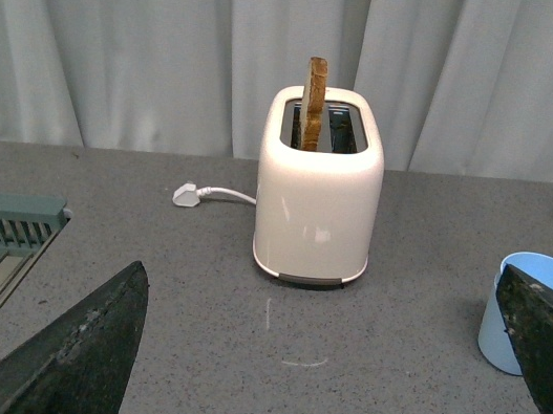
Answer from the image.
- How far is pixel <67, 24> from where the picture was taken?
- It's about 25.5 inches away.
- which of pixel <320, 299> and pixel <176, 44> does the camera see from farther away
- I'd go with pixel <176, 44>.
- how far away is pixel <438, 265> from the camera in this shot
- About 20.9 inches from the camera.
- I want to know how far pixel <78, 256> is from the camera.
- That's 20.5 inches.
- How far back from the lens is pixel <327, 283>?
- It's about 18.7 inches away.
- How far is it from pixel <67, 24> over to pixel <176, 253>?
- roughly 16.3 inches
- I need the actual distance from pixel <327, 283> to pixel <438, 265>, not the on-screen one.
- The distance is about 6.2 inches.
